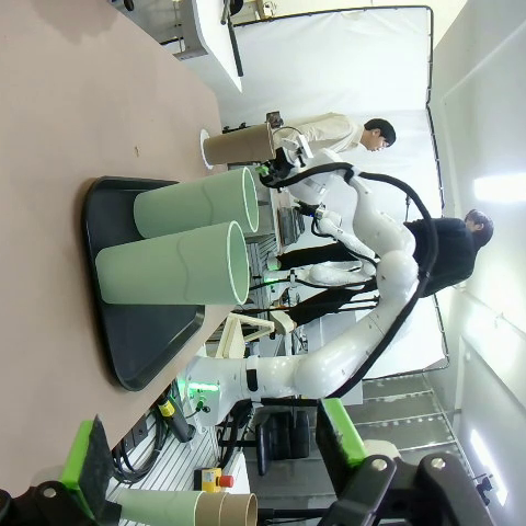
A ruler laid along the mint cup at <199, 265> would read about 163 mm.
